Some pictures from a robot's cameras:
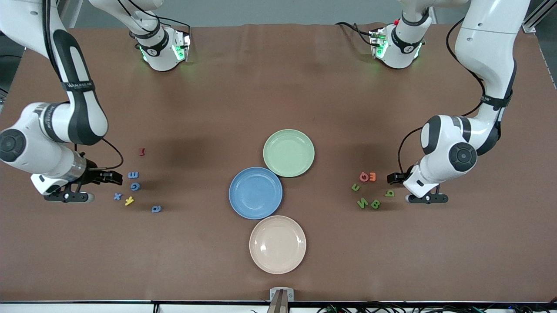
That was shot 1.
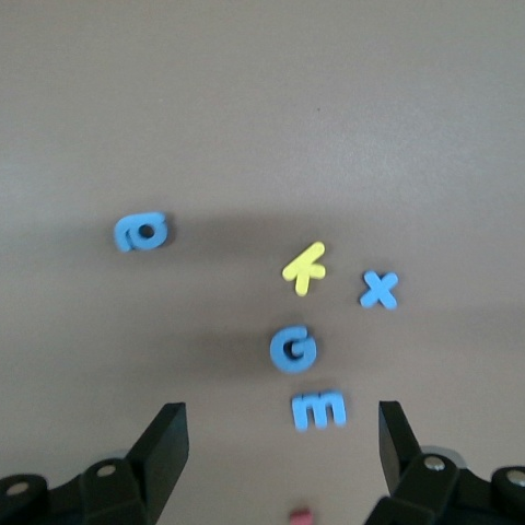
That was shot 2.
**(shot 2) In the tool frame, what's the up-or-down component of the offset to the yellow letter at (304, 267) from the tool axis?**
A correction of 44 millimeters up.

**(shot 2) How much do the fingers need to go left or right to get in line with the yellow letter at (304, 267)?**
That's 9 millimeters to the right.

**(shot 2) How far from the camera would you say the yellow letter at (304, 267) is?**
Depth: 282 millimeters.

